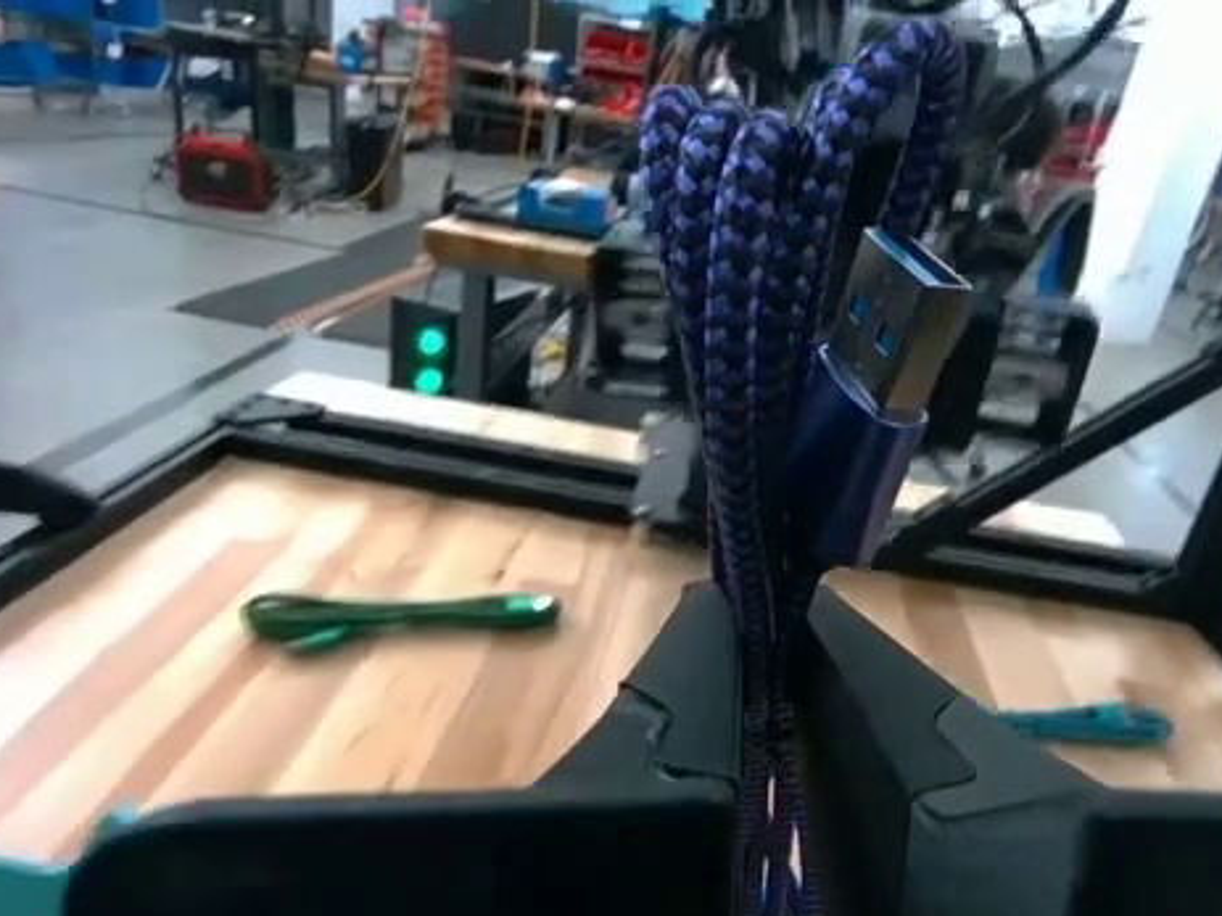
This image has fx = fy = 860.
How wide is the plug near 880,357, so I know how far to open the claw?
approximately 1.3 cm

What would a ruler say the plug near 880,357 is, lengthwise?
approximately 3.4 cm

